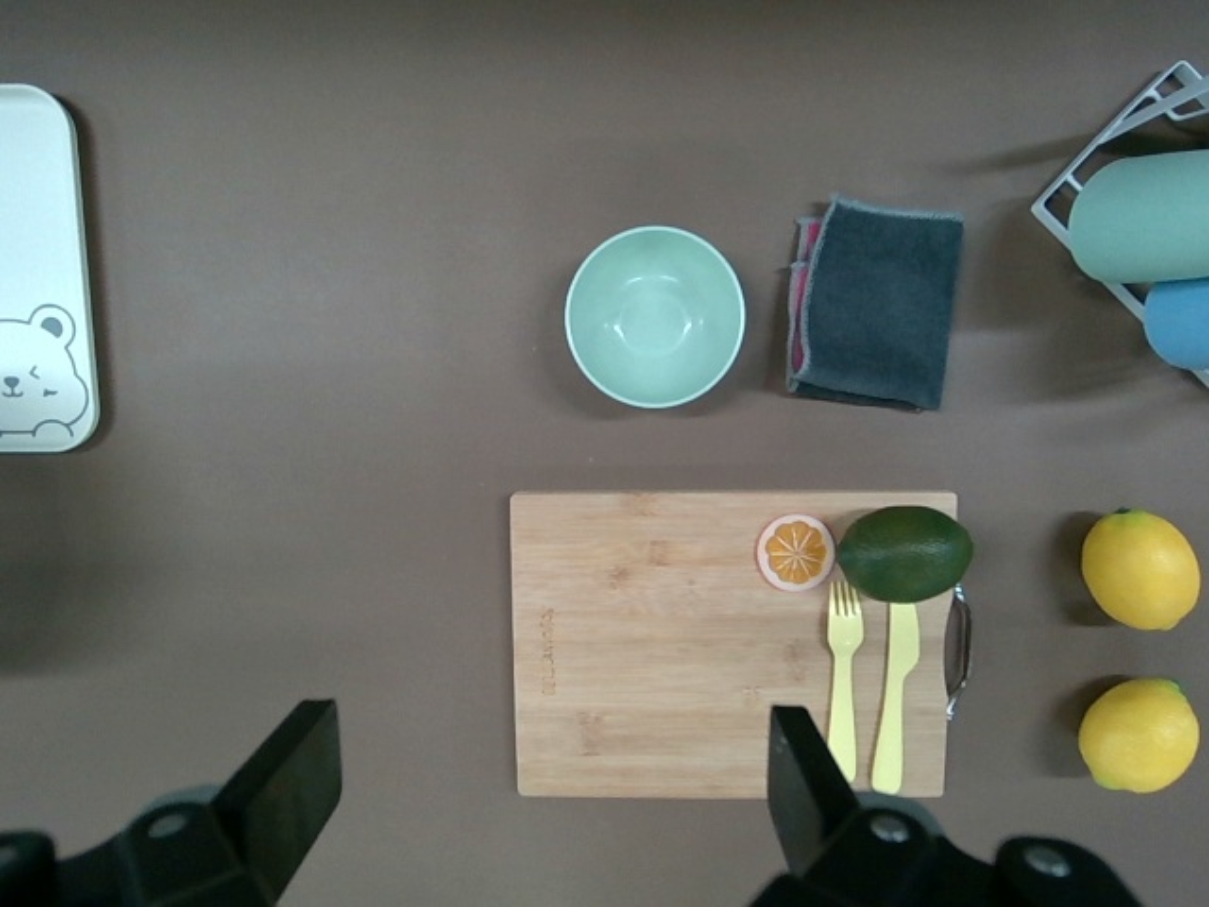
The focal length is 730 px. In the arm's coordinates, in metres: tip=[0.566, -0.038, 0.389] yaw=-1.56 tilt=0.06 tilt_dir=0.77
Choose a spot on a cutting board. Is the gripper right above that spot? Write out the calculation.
Cutting board: at (664, 643)
Spot straight below the gripper: (610, 499)
Offset right in the image ≈ 0.040 m
Offset up in the image ≈ -0.109 m
Image right, in the arm's axes = (cos(yaw), sin(yaw)) = (cos(-1.56), sin(-1.56)) = (0.011, -1.000)
Image up, in the arm's axes = (-sin(yaw), cos(yaw)) = (1.000, 0.011)
Move = offset right × image right + offset up × image up = 0.040 × (0.011, -1.000) + (-0.109) × (1.000, 0.011) = (-0.109, -0.041) m
New position = tip + move = (0.566, -0.038) + (-0.109, -0.041) = (0.457, -0.079) m
Length of the move = √((-0.109)² + (-0.041)²) = 0.116 m
Lined up (within 0.02 m)? 0.116 ≥ 0.02, so no
